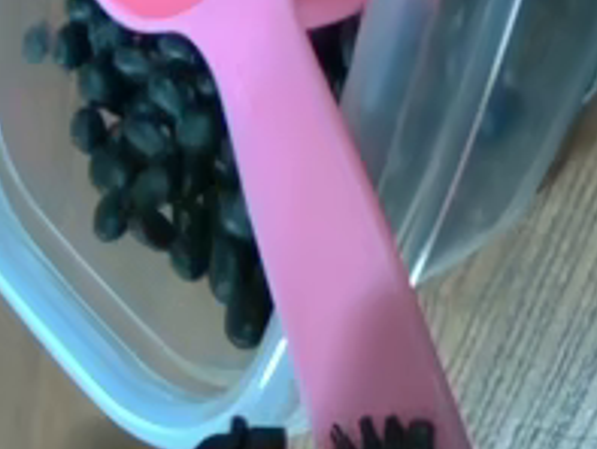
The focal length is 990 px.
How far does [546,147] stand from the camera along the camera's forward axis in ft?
0.53

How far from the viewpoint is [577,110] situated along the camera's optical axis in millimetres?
160

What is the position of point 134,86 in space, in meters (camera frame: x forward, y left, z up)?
(0.184, 0.029, 0.026)

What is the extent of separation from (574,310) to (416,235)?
0.260 feet

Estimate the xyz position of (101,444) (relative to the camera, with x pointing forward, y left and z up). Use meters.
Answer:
(0.327, 0.059, -0.067)

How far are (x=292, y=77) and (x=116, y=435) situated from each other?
0.777ft

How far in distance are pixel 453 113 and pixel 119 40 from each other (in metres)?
0.10

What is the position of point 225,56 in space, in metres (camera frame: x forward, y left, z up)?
(0.112, 0.008, 0.019)

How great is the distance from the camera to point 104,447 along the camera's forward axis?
1.070 feet

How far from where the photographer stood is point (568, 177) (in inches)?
6.76

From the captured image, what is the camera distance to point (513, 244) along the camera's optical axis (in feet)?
0.61

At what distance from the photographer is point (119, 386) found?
154mm

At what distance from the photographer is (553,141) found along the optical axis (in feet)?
0.53

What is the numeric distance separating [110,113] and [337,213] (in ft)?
0.33

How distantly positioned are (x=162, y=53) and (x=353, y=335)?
0.10m

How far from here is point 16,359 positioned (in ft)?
1.20

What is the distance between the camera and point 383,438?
0.09 metres

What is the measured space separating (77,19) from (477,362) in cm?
10.1
